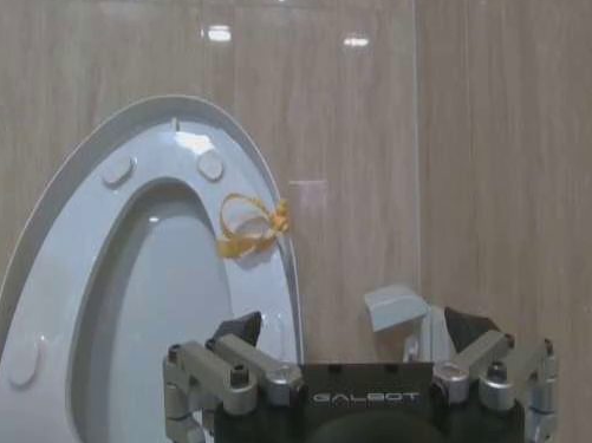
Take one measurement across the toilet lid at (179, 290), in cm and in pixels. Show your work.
Actual span ≈ 36.8 cm
Endpoints: (2, 290), (296, 290)
Apparent span = 296 − 2 = 294 px
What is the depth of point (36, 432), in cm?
44.2
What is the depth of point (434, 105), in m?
0.860
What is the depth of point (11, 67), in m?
0.764
